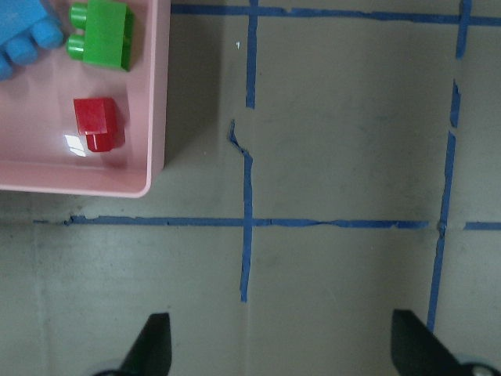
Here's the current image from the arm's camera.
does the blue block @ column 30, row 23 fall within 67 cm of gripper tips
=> Yes.
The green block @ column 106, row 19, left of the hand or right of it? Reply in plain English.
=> To reach the green block @ column 106, row 19, the hand has to go left.
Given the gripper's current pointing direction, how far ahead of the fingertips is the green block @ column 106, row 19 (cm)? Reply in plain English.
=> To be level with the green block @ column 106, row 19, the gripper must still advance 22.1 cm.
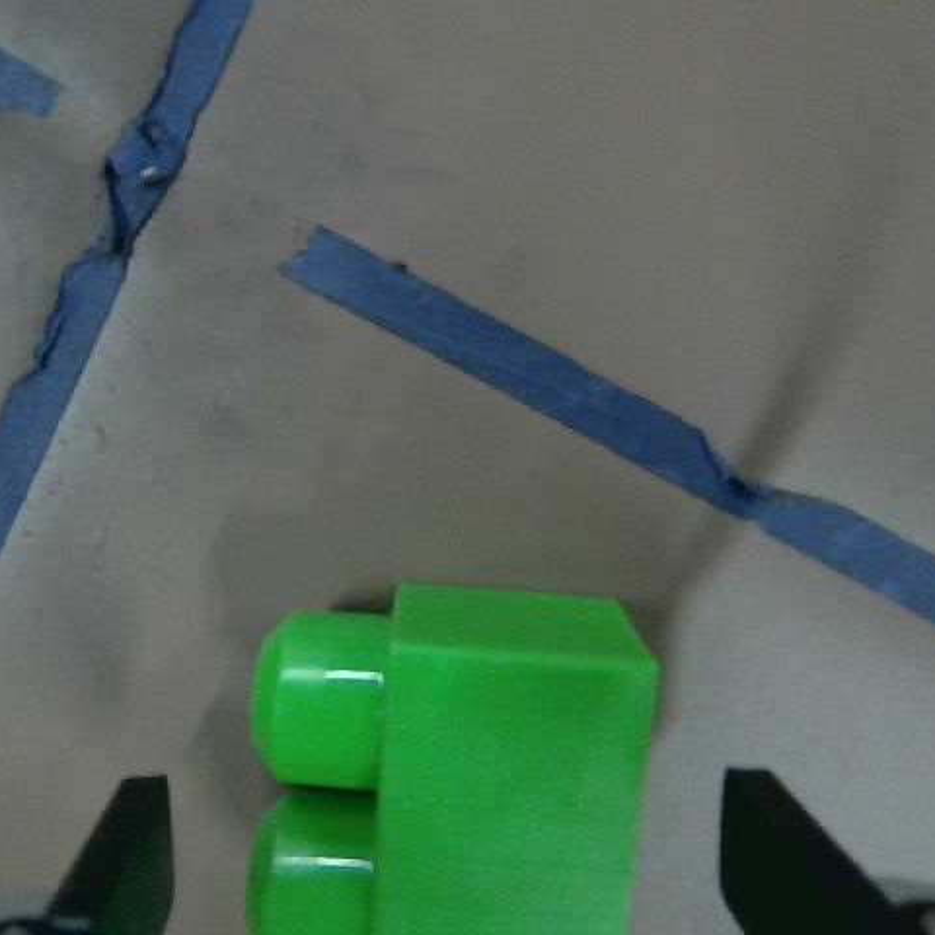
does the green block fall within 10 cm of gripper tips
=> Yes.
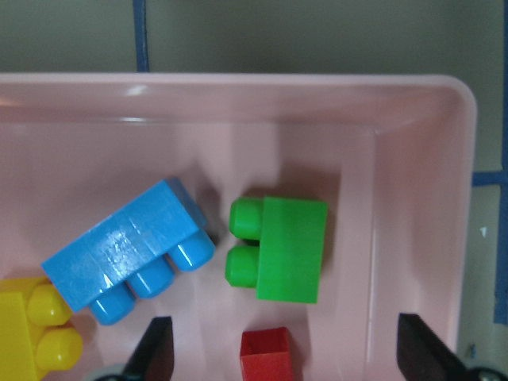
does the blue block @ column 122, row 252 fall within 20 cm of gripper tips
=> Yes.
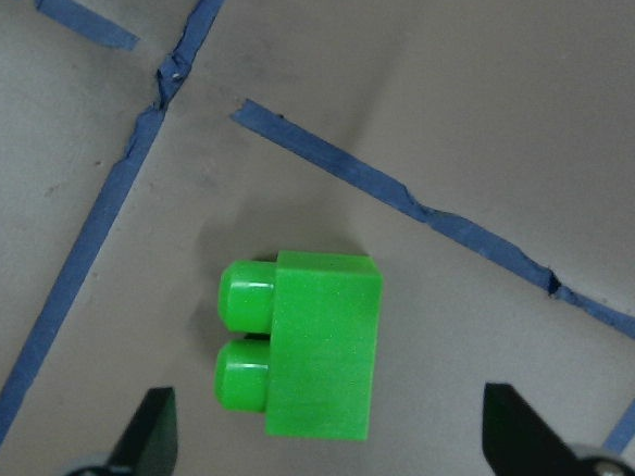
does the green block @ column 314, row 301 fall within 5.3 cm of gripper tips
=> Yes.
